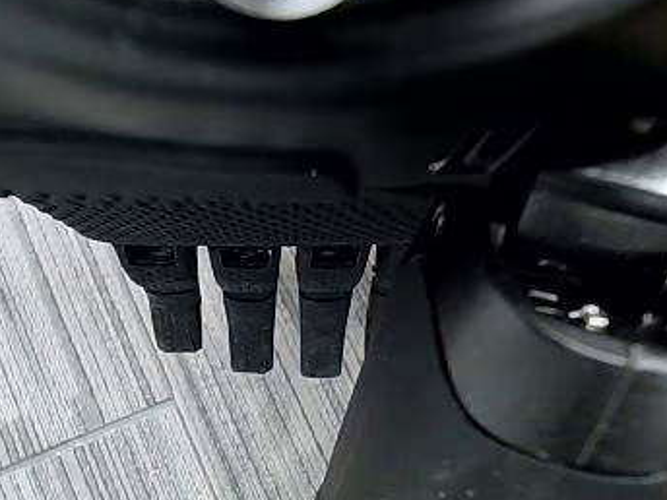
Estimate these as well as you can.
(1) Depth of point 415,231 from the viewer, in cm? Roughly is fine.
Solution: approximately 7 cm
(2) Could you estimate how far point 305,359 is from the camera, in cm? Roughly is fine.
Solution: approximately 16 cm
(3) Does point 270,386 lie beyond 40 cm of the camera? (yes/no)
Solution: yes
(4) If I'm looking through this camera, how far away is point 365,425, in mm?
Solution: approximately 70 mm
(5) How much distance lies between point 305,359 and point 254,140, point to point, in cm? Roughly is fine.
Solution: approximately 11 cm
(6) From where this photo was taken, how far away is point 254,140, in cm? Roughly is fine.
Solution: approximately 6 cm
